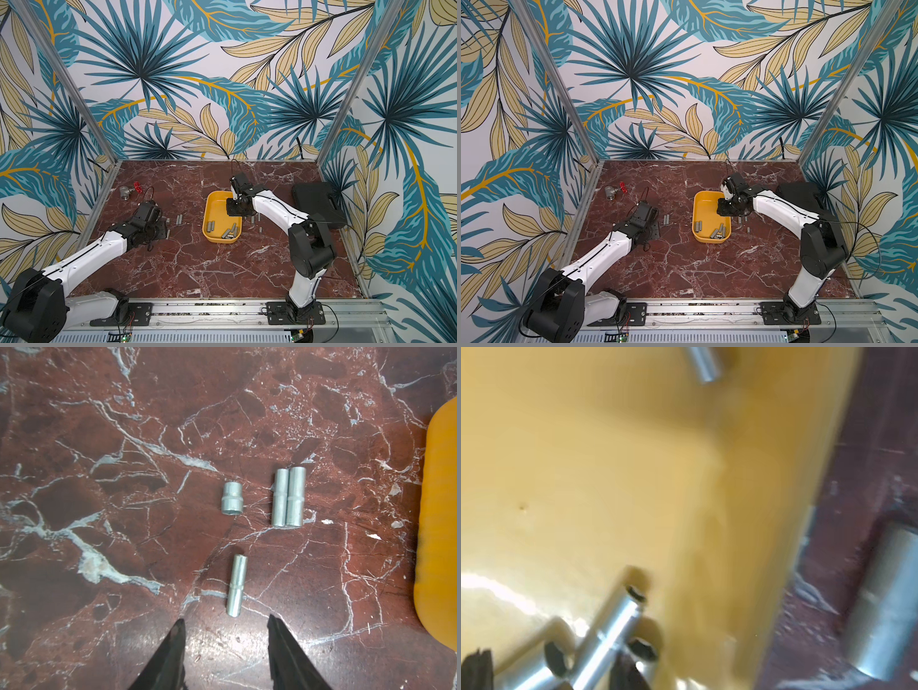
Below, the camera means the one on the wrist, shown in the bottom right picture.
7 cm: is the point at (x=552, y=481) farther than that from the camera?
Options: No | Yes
Yes
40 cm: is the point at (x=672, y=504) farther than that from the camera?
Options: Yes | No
No
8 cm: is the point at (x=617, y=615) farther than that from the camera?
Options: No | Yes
Yes
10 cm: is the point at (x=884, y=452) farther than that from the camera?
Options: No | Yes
Yes
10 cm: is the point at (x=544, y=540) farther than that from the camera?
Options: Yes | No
Yes
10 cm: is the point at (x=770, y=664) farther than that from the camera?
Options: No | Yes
Yes
